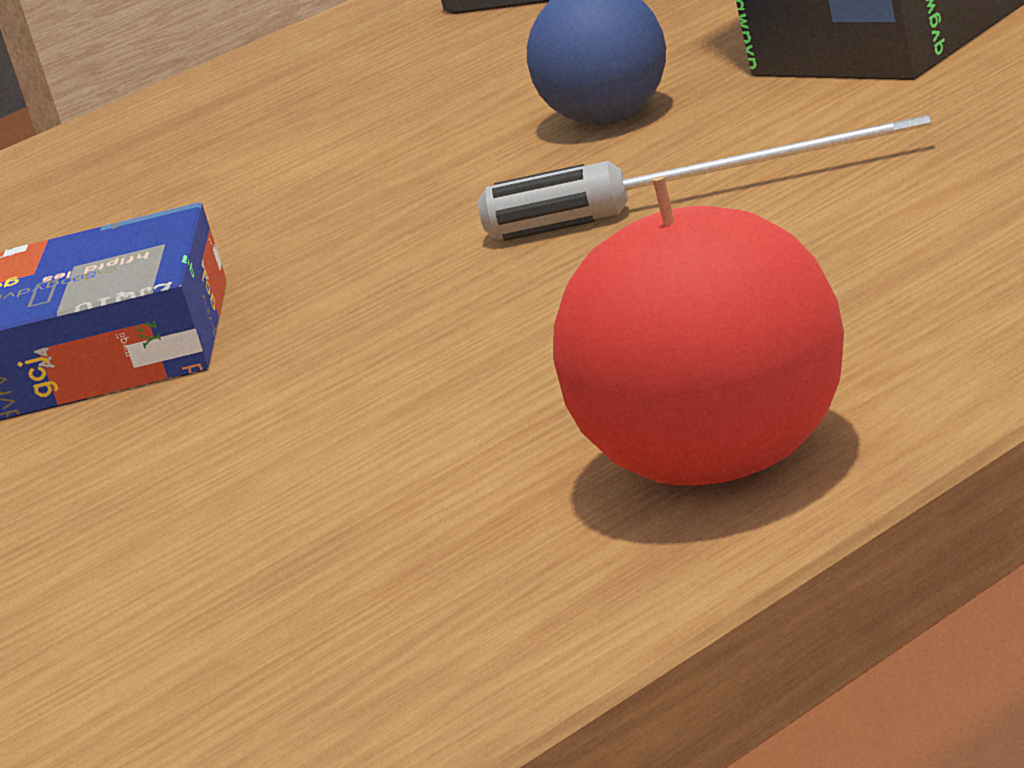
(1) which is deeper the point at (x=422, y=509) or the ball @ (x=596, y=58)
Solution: ball @ (x=596, y=58)
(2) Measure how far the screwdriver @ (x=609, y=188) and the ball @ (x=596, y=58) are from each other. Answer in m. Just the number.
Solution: 0.073
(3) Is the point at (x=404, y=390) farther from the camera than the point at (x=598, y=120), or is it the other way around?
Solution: point at (x=598, y=120)
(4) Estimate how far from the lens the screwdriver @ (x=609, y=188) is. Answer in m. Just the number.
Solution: 0.656
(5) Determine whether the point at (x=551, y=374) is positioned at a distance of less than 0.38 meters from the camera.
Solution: No
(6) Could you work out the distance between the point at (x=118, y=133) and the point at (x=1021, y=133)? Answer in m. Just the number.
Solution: 0.357
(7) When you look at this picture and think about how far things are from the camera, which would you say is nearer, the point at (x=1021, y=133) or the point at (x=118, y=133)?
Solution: point at (x=1021, y=133)
